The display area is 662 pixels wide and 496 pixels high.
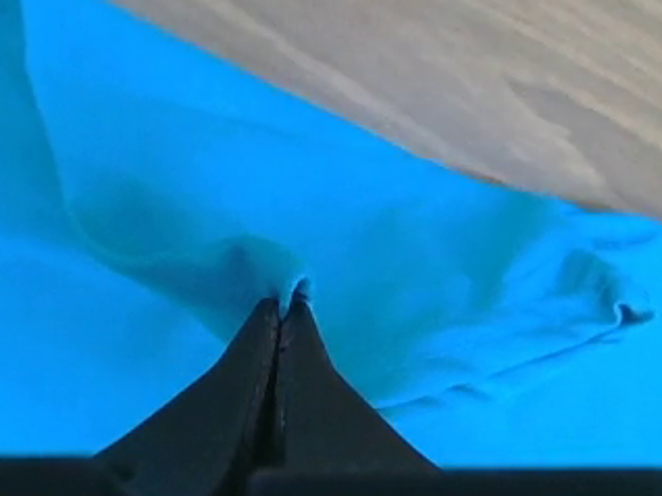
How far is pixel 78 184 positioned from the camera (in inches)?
8.65

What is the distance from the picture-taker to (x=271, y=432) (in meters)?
0.096

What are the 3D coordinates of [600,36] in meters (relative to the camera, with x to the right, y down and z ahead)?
(0.092, -0.072, 0.276)

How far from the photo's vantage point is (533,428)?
29.1 cm

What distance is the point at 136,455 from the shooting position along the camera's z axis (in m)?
0.081

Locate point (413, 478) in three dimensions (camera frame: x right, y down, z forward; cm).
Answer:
(0.3, 0.9, 3.4)

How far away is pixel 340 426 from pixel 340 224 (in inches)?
6.40

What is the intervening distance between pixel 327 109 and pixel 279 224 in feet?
0.125

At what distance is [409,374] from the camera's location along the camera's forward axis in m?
0.260

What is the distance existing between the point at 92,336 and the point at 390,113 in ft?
0.366

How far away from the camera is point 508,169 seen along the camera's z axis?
0.895ft

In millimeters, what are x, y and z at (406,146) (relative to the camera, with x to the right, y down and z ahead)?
(24, -32, 259)

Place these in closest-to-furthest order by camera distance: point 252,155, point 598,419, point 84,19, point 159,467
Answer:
point 159,467
point 84,19
point 252,155
point 598,419

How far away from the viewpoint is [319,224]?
0.247 m

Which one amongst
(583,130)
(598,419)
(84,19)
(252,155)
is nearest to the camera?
(84,19)

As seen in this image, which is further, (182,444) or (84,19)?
(84,19)

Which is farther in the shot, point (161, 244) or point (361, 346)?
point (361, 346)

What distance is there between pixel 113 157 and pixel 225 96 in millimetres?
36

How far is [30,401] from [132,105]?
0.087 meters

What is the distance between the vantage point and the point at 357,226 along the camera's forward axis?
0.252 metres

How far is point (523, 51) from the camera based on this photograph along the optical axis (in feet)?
0.874

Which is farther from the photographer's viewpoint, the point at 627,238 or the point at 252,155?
the point at 627,238
